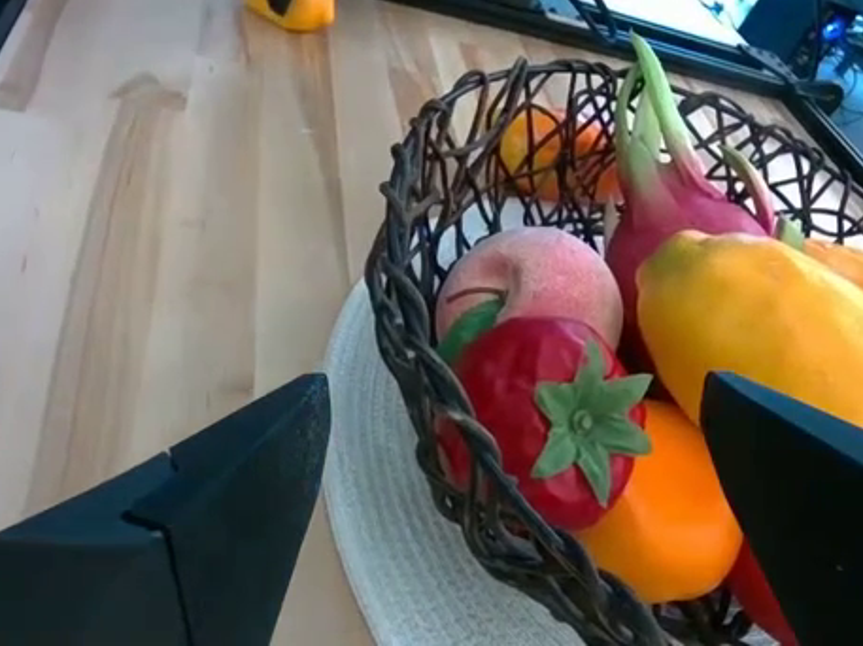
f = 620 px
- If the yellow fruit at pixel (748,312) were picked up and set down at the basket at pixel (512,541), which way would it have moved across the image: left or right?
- Left
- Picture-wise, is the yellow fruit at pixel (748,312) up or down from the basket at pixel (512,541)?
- Up
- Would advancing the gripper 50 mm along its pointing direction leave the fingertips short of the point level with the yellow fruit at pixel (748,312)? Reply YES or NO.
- YES
